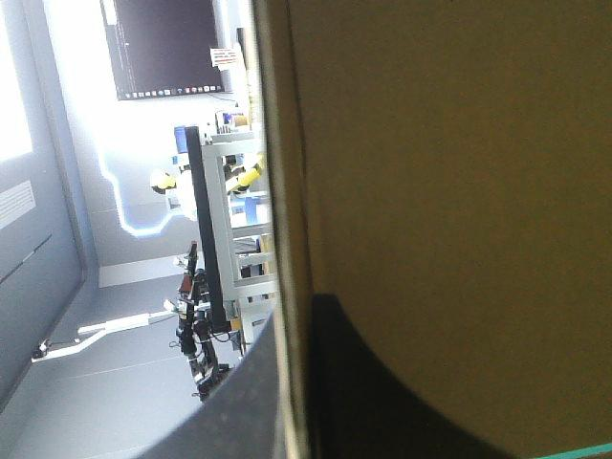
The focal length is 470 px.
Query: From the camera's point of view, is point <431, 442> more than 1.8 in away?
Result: yep
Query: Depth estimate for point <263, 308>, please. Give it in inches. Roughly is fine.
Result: approx. 104 in
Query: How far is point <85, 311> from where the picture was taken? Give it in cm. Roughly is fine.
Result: approx. 545 cm
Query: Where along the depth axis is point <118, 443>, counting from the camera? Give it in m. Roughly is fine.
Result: approx. 3.69 m
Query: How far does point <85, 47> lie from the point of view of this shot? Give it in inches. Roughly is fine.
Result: approx. 209 in
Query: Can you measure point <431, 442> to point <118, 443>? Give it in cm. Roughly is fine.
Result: approx. 431 cm
